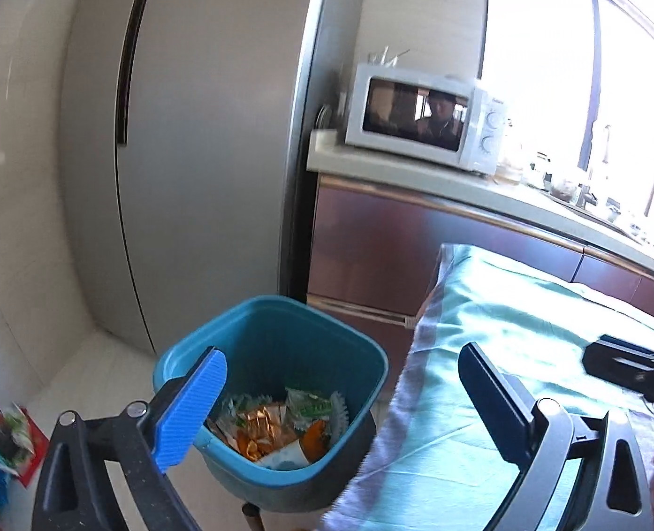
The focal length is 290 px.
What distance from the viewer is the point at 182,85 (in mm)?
479

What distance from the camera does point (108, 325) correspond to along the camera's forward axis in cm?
92.1

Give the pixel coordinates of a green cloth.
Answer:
[527,361]

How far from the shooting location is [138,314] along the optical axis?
2.712 feet

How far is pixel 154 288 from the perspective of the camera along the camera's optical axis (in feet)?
2.465

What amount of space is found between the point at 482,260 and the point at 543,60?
126.8 cm

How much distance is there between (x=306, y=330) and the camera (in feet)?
1.101

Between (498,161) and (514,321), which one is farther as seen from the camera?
(498,161)

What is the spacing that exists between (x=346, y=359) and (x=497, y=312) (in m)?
0.179

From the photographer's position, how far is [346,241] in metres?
0.671

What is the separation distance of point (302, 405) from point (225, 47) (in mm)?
641

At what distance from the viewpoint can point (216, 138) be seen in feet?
1.719

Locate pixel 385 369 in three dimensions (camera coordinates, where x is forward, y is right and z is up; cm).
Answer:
(25.7, 5.5, -9.9)

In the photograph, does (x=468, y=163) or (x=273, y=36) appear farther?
(x=468, y=163)

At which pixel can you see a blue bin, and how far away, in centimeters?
(269,338), 35.0 centimeters

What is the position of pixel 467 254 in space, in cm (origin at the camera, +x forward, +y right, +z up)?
(41.6, 22.1, 1.8)

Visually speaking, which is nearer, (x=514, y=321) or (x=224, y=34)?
(x=514, y=321)

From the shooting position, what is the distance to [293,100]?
46.8cm

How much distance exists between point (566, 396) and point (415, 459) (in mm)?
162
